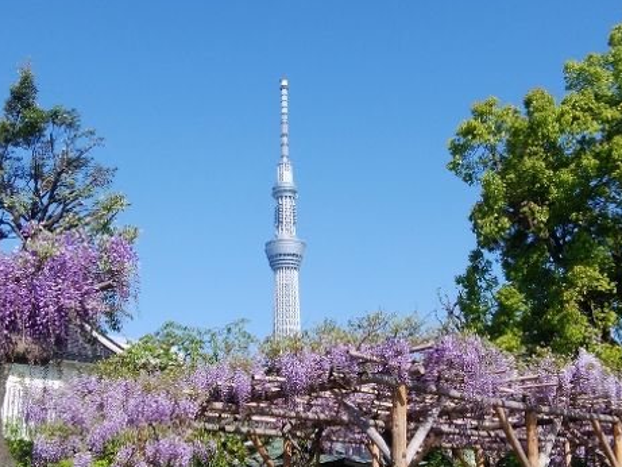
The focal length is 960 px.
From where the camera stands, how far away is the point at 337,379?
997cm

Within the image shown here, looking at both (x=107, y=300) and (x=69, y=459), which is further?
(x=69, y=459)

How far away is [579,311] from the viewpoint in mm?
16616

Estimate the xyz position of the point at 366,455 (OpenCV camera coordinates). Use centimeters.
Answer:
(119, 476, 2056)

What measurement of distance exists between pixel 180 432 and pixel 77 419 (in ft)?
4.72

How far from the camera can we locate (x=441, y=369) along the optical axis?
9.62 m

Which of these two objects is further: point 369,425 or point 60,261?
point 369,425

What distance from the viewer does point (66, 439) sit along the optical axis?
511 inches

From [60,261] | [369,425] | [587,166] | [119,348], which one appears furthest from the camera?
[119,348]

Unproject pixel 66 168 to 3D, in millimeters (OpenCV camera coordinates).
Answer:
(-5784, -1550, 22621)

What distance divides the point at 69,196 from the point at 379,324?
1465 centimetres

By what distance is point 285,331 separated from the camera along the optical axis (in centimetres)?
1059

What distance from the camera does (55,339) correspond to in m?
5.72

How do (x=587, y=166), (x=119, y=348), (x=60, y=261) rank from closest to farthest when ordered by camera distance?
(x=60, y=261)
(x=587, y=166)
(x=119, y=348)

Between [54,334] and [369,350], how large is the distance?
4.34 metres

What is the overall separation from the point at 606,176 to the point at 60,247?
1373 cm

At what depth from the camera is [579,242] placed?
56.1 feet

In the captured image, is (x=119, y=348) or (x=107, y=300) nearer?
(x=107, y=300)

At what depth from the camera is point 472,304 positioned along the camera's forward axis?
1803 cm

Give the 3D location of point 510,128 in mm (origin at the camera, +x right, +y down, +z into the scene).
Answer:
(3814, -1997, 18372)

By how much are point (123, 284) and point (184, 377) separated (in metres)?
5.64

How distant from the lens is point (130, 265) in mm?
5879

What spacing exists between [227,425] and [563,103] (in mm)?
9335
